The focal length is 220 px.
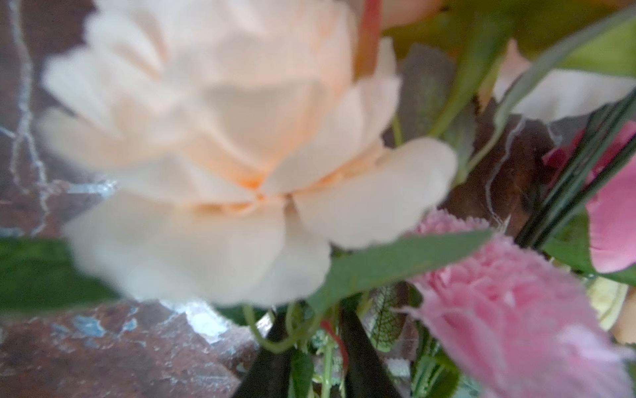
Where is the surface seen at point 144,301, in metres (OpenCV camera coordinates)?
(-0.066, 0.038, 0.086)

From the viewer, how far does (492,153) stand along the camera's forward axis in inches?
4.02

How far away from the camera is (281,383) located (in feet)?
0.214

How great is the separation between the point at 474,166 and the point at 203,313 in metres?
0.134

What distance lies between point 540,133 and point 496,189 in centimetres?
3.0

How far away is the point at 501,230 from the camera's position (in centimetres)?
11.9

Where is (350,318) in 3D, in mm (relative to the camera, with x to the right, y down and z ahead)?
(13, 44, 86)

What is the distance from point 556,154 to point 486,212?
42 mm

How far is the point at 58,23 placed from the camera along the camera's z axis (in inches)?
2.28

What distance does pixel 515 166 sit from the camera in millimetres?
108

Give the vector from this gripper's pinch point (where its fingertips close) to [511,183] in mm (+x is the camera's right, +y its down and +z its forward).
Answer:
(97, -57, 15)

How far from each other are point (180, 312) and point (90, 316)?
0.097 feet

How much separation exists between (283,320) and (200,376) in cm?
5.5

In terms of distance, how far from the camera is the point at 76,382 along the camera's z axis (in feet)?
0.292

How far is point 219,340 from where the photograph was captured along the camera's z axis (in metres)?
0.099

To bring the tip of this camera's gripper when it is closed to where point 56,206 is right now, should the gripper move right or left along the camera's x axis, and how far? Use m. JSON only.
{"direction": "left", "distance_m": 0.082}

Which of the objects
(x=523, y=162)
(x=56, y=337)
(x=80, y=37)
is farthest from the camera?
(x=523, y=162)

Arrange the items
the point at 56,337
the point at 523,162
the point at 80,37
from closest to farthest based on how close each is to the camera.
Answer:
the point at 80,37, the point at 56,337, the point at 523,162

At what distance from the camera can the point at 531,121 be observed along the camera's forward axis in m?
0.101

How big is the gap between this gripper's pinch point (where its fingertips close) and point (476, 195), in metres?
0.094

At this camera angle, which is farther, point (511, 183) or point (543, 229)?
point (511, 183)

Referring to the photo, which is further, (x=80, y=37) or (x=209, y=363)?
(x=209, y=363)

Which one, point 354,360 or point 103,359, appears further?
point 103,359

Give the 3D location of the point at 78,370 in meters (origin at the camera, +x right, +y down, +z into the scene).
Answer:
(-0.094, 0.064, 0.087)

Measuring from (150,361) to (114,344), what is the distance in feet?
0.050

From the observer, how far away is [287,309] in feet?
0.280

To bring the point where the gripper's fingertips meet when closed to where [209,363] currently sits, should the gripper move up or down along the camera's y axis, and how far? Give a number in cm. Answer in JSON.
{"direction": "down", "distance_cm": 2.0}
